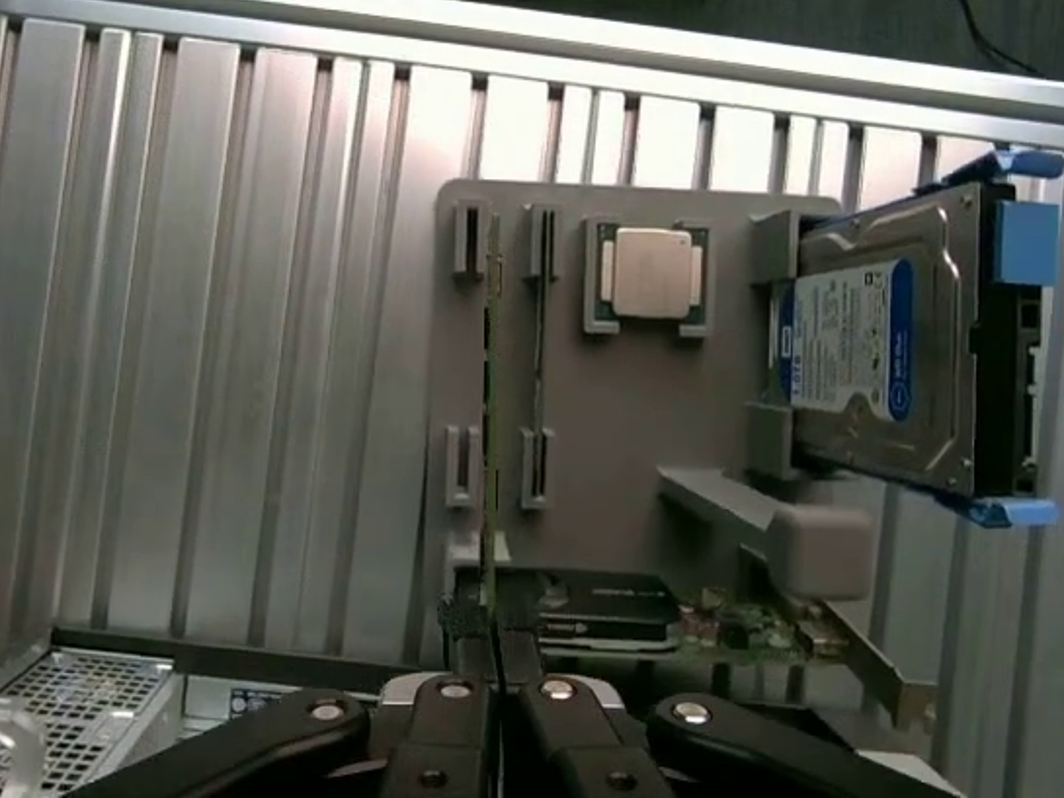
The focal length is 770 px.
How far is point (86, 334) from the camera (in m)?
0.384
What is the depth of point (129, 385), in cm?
38.5
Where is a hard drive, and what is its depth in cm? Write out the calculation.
Position in the image: (910, 315)
Endpoints: (897, 481), (920, 195)
Size in pixels = √((920 - 897)² + (481 - 195)²) = 287 px
Actual size ≈ 10.3 cm
Depth = focal length · actual size / size in pixels = 770 · 10.3 / 287 = 27.6 cm
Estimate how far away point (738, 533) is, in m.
0.292
